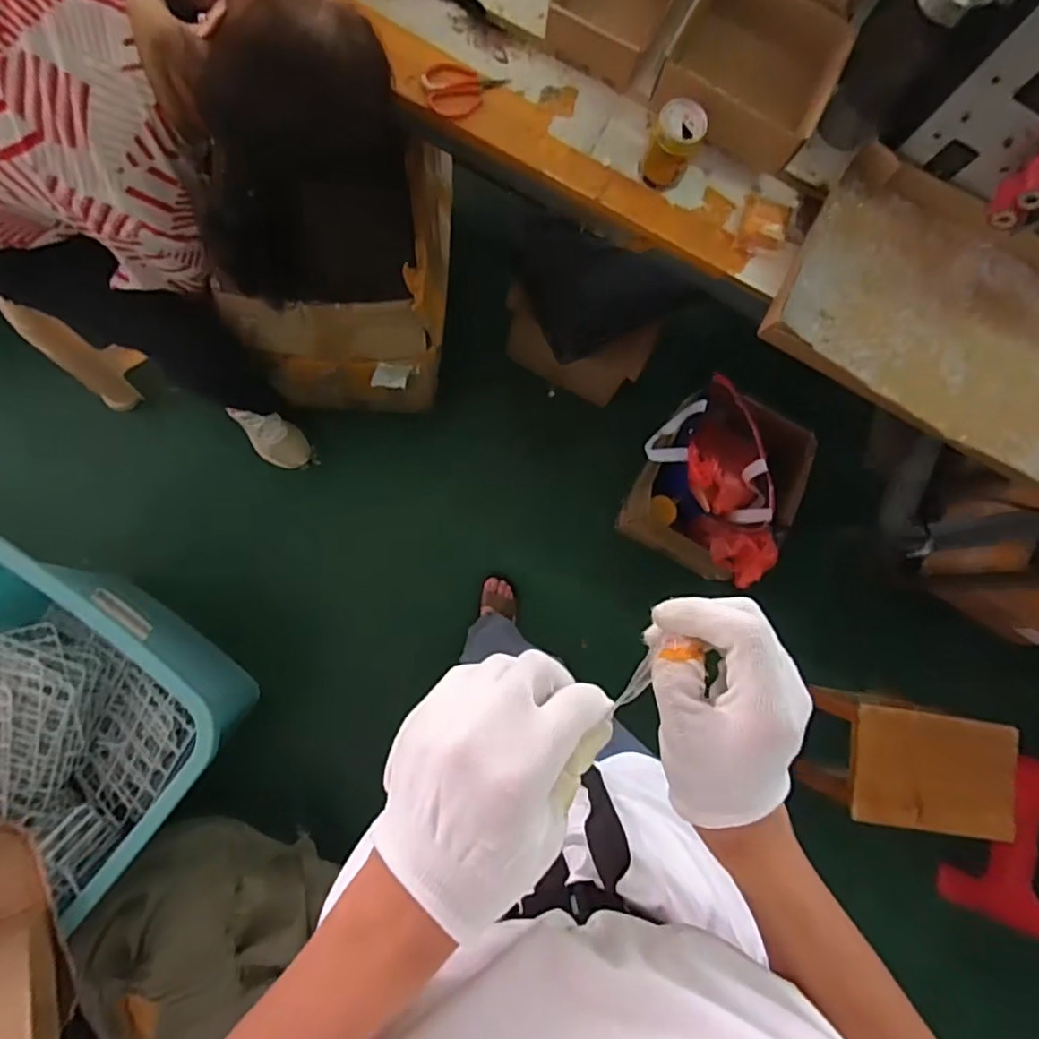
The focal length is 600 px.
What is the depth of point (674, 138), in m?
0.734
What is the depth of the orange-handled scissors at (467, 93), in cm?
78.3
